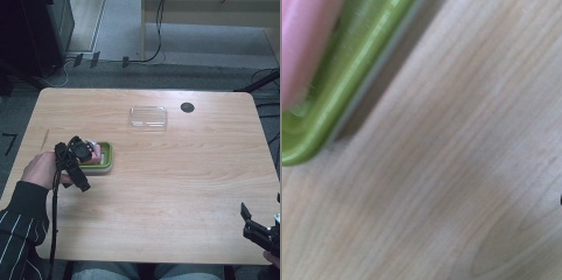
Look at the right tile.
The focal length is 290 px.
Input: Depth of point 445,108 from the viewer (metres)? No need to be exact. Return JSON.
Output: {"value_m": 0.15}
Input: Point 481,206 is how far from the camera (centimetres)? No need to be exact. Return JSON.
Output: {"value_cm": 16}
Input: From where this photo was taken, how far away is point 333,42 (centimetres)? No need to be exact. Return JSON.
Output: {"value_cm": 13}
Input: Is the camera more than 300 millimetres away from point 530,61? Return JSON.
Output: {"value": false}
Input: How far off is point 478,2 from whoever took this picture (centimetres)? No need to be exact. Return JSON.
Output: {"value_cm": 14}
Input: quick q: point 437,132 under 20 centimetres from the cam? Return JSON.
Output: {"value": true}
